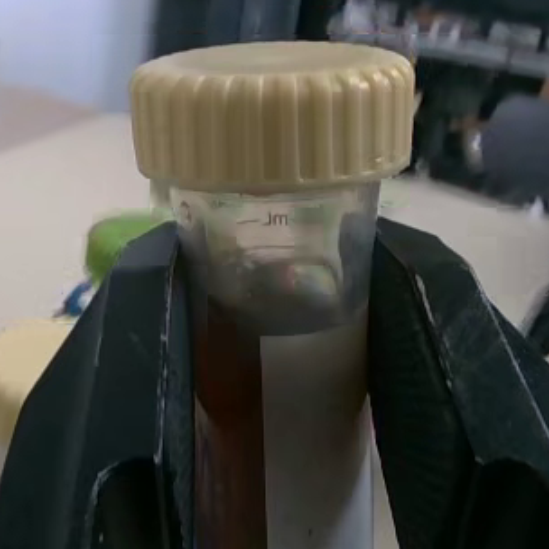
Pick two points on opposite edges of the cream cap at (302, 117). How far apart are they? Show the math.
Real size ~ 3.2 cm
Edges: (132, 117), (412, 117)
Size in pixels = 412 - 132 = 280 px
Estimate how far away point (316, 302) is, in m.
0.080
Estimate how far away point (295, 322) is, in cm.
8.1
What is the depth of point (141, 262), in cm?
8.1
